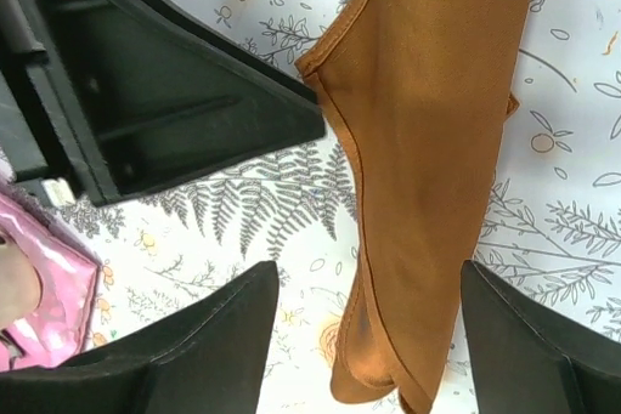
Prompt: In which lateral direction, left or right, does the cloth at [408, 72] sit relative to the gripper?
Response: right

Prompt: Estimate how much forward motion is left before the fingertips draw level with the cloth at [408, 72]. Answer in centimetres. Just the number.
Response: 6.4

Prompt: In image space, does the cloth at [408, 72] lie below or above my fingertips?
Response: above

